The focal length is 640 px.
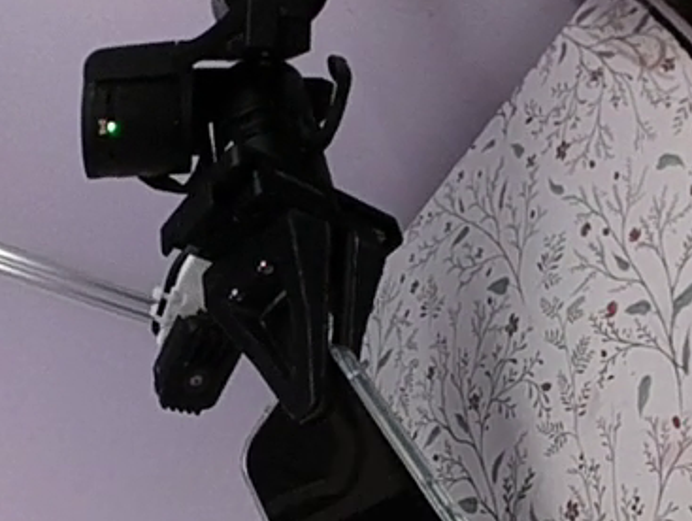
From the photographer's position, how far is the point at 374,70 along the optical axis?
2.297 feet

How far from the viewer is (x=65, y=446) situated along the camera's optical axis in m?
0.76

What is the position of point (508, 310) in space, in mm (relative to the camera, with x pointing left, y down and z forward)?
(-139, 42, 538)

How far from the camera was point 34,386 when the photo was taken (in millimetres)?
791

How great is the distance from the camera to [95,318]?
3.000 ft

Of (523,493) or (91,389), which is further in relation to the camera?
(91,389)

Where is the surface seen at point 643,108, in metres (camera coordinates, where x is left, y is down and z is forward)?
(-0.230, -0.122, 0.456)

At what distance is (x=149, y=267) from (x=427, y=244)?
42.5cm

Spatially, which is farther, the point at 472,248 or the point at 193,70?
the point at 472,248

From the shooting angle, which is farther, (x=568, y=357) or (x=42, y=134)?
(x=42, y=134)

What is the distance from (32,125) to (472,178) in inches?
21.39

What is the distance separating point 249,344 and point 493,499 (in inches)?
11.65

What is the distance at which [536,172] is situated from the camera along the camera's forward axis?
0.57m

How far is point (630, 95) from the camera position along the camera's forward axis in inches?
18.83

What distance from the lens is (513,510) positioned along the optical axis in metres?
0.44

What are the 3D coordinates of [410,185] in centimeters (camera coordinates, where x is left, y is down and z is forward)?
(-8.1, -9.5, 81.1)

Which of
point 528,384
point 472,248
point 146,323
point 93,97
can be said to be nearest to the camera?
point 93,97

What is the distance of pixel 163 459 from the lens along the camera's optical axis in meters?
0.81

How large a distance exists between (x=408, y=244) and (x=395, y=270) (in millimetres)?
38

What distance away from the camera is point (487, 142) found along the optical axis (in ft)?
2.23

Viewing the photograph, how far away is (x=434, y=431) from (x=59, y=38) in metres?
0.59

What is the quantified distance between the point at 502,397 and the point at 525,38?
1.308 feet

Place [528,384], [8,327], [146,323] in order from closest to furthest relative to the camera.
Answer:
[528,384] < [8,327] < [146,323]
